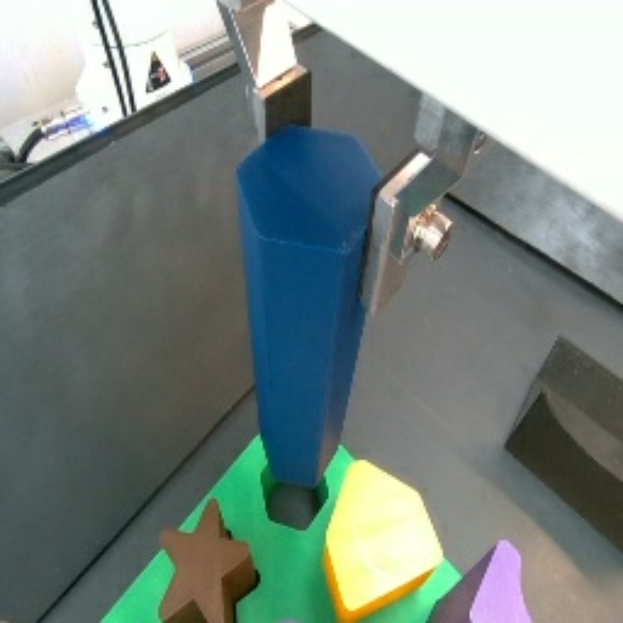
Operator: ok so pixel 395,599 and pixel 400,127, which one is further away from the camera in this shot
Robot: Pixel 400,127
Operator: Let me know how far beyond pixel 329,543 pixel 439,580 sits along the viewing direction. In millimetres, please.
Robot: About 38 mm
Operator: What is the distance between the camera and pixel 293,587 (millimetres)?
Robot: About 256 mm
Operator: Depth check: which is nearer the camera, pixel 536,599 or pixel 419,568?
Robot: Pixel 419,568
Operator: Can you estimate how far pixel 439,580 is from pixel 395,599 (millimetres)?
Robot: About 38 mm
